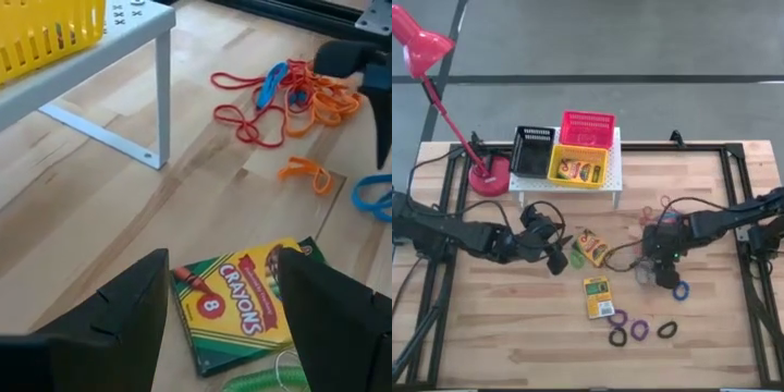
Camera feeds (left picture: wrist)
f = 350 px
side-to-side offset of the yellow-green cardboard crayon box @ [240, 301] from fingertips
right by 0.8 in

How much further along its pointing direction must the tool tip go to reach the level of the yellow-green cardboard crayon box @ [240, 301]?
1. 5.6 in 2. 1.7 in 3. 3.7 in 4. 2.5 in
3.

